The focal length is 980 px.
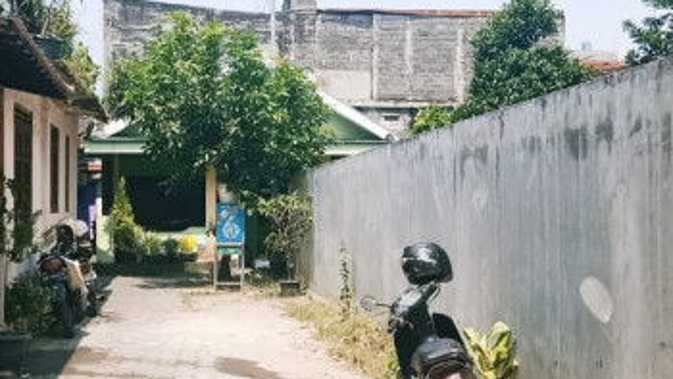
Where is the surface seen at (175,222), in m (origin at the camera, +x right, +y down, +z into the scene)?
(-3.87, 0.79, 23.22)

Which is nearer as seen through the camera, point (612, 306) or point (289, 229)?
point (612, 306)

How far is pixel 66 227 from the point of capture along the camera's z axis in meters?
12.6

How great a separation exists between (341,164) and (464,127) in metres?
6.17

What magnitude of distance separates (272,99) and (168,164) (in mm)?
5210

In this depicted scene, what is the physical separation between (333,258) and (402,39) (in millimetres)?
23078

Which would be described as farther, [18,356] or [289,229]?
[289,229]

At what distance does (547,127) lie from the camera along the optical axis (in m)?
6.37

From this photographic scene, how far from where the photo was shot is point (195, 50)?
18233 millimetres

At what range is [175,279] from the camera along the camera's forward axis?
63.2ft

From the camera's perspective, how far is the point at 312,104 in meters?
18.9

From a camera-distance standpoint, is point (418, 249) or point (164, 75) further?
point (164, 75)

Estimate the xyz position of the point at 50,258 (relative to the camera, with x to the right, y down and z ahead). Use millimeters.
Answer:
(-3303, 802, 11039)

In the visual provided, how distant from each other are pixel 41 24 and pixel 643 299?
8363 millimetres

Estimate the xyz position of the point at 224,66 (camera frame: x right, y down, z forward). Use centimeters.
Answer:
(-214, -233, 1842)

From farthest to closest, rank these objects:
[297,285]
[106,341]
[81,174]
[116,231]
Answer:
[81,174] > [116,231] > [297,285] > [106,341]

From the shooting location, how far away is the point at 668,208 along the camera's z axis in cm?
474

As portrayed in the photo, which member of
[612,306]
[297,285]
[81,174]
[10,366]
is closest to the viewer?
[612,306]

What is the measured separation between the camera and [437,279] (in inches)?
250

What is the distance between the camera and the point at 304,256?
56.5 feet

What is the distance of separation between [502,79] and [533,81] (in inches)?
35.3

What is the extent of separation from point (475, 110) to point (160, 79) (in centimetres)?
1033

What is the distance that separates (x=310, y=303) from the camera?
15068mm
